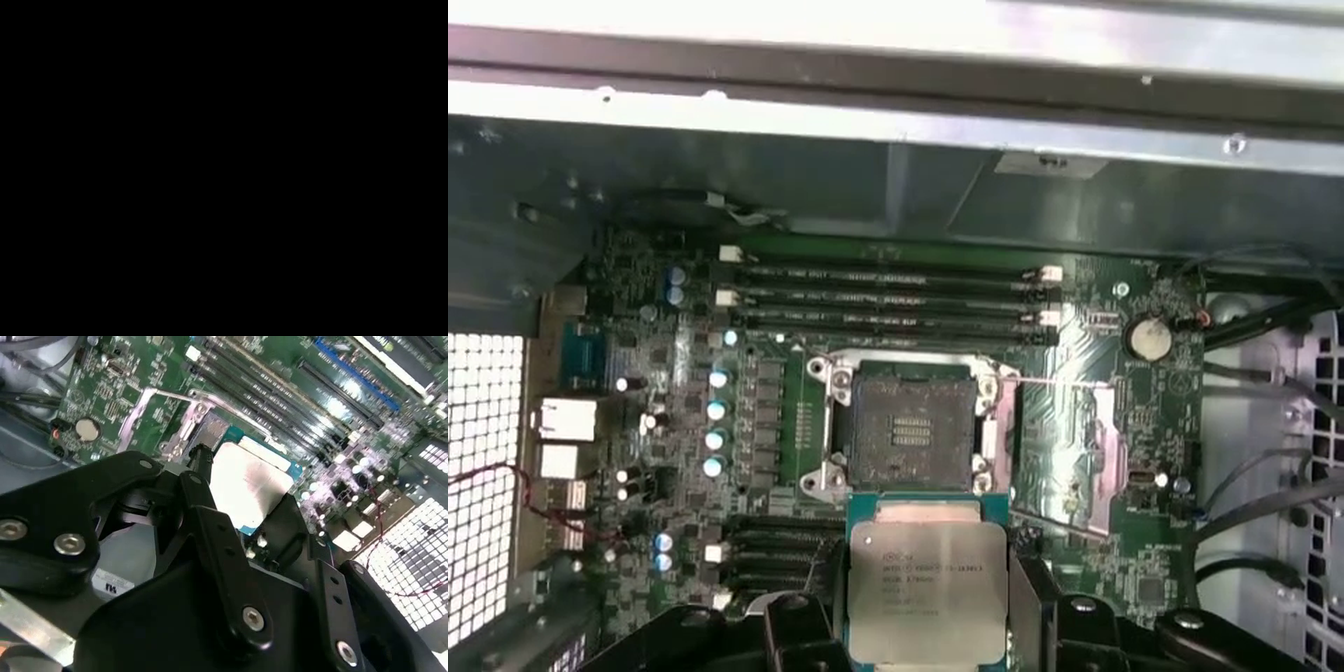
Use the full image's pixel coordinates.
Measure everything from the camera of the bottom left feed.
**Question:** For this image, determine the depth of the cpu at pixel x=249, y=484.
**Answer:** 0.149m

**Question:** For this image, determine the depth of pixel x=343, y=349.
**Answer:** 0.179m

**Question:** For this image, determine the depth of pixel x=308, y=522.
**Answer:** 0.298m

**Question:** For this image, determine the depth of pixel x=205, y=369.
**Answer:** 0.222m

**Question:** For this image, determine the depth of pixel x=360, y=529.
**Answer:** 0.266m

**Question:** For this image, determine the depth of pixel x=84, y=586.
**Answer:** 0.066m

